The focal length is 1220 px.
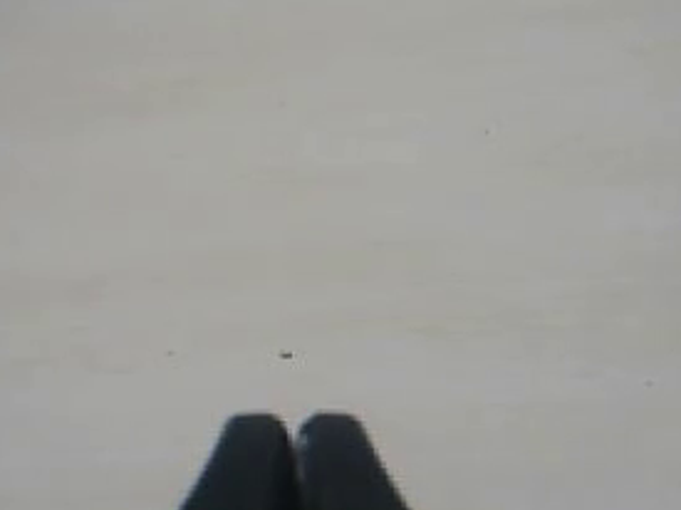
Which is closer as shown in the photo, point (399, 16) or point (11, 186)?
point (11, 186)

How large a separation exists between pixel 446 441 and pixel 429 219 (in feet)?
0.313

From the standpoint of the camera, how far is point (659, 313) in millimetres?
367

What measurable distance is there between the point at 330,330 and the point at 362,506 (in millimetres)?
272

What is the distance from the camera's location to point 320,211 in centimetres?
41.4

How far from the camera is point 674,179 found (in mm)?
416

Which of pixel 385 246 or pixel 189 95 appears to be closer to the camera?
pixel 385 246

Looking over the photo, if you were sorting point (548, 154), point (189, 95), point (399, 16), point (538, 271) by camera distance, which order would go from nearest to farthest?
point (538, 271)
point (548, 154)
point (189, 95)
point (399, 16)

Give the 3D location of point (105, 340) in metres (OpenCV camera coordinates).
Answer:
(-0.072, 0.026, 0.372)

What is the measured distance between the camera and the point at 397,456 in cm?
33.2

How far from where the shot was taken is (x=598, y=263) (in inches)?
15.19

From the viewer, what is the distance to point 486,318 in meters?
0.370

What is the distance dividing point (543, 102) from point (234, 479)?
1.220 ft

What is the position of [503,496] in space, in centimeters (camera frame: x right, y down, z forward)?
(4.2, 6.1, 32.0)

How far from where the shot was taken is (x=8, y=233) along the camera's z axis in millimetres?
415

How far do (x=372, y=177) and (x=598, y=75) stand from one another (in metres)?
0.105

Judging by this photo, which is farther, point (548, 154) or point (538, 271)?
point (548, 154)

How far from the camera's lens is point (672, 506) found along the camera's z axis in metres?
0.315

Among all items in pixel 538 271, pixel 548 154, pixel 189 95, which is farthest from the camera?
pixel 189 95

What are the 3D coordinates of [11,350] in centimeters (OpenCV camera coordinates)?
(-10.1, 2.9, 37.1)

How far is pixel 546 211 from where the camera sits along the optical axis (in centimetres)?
40.6

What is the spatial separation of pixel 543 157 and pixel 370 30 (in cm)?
11.2

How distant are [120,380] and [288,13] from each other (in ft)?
0.719
